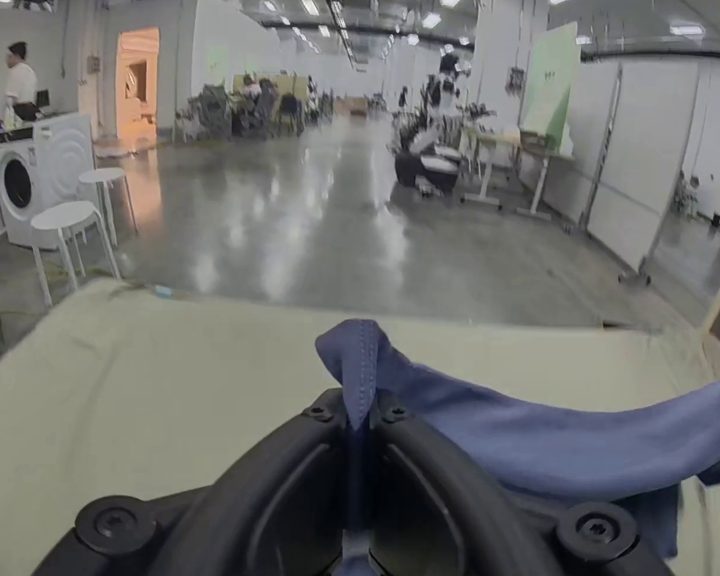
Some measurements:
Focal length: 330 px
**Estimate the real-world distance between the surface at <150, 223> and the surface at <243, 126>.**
422.0 centimeters

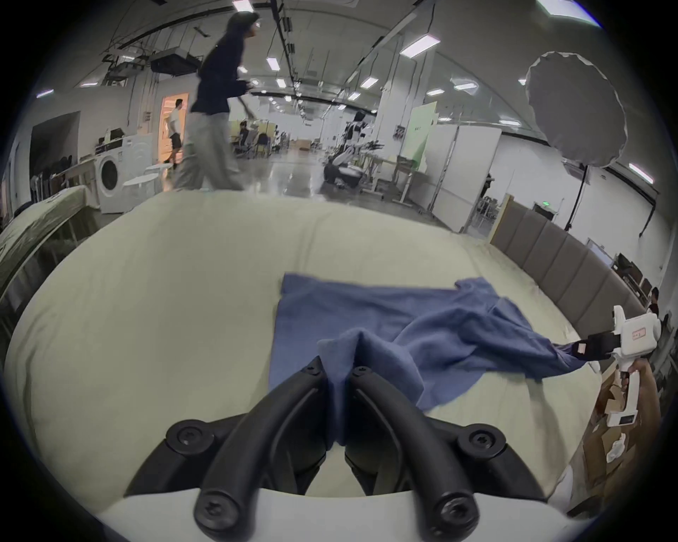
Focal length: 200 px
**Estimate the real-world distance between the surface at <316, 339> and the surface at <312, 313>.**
5.2 centimeters

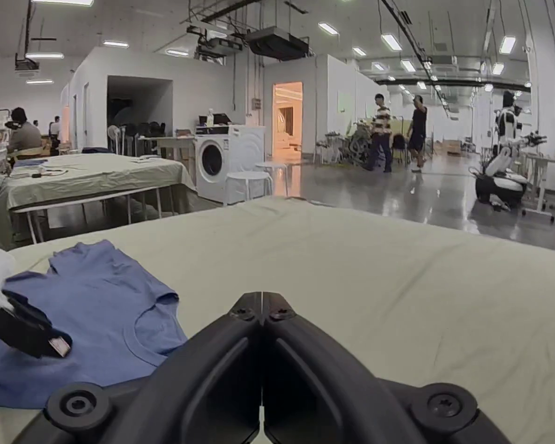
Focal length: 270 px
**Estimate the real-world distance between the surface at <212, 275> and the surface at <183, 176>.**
137.8 centimeters

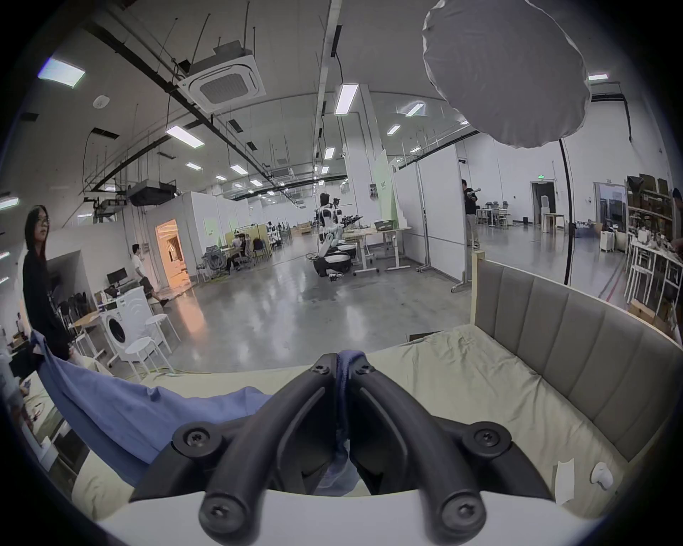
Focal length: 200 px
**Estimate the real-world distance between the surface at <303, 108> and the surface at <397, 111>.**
325.2 centimeters

